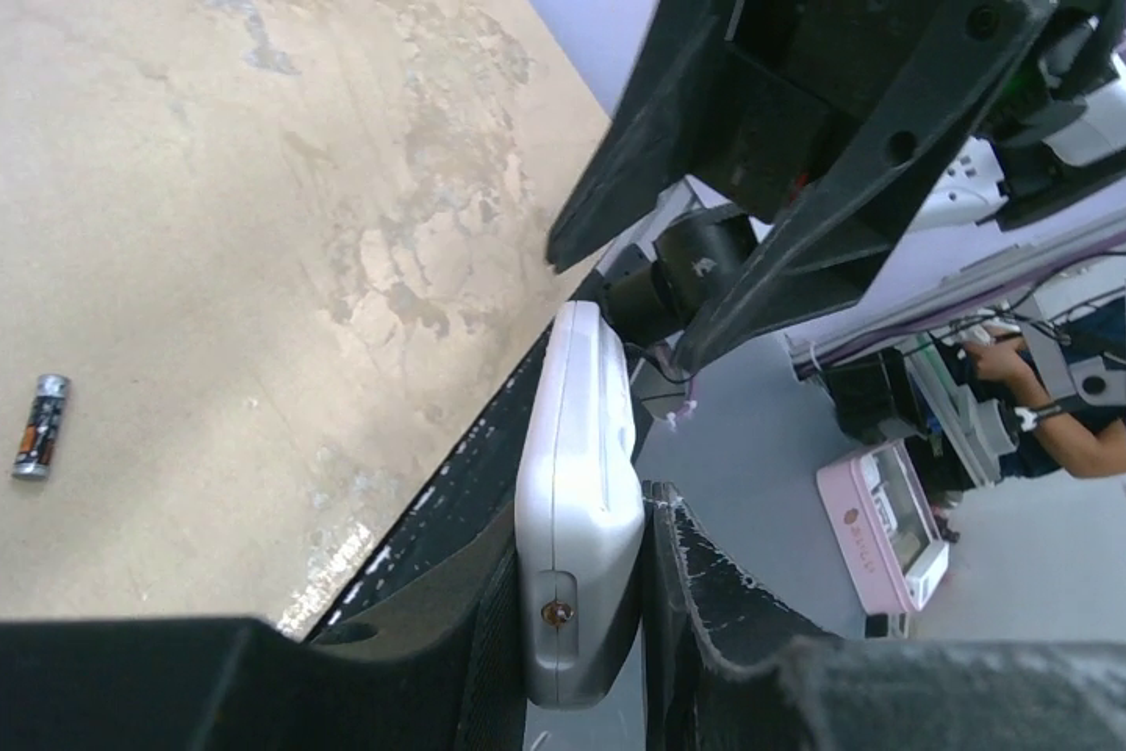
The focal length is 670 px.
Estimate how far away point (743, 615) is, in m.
0.077
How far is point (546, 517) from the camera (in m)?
0.104
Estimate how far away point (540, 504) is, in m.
0.104
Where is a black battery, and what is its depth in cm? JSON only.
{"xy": [53, 384], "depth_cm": 26.6}
